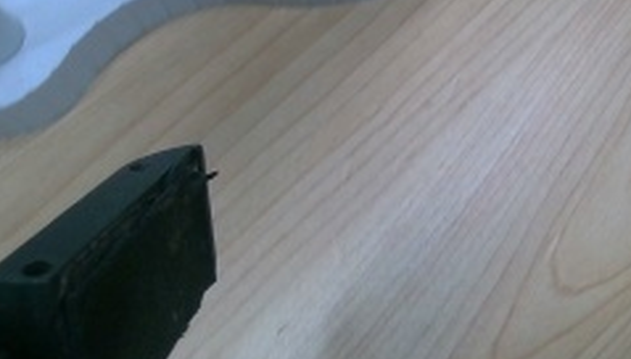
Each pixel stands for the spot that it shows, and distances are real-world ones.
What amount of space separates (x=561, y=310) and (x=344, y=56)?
10.3cm

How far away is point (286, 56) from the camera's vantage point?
0.194 meters

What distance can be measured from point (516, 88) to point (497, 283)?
6.2 centimetres

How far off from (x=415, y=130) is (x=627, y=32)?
0.079m

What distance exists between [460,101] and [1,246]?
0.145 metres

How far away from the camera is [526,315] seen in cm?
15.1

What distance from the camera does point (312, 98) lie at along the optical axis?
0.187 metres

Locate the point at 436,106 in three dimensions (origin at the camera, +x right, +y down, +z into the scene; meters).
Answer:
(0.039, -0.023, 0.178)

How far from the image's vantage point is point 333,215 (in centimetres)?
17.2

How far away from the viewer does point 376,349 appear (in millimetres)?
156

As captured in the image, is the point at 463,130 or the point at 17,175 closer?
the point at 463,130

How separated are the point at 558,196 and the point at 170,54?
0.136 meters

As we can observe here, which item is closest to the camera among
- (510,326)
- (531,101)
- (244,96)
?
(510,326)

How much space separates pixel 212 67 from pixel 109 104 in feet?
0.116

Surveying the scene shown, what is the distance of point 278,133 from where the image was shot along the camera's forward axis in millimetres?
184

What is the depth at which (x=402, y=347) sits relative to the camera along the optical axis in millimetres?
155

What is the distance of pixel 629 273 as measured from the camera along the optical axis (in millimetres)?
149

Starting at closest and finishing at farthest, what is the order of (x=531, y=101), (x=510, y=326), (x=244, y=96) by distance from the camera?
(x=510, y=326), (x=531, y=101), (x=244, y=96)

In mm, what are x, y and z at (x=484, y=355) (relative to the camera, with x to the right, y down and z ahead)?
(45, 46, 150)

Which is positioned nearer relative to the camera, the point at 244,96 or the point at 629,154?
the point at 629,154

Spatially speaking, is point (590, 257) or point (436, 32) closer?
point (590, 257)

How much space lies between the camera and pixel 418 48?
186 mm

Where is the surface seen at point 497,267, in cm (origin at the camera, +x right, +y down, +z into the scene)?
(5.1, 2.5, 15.7)
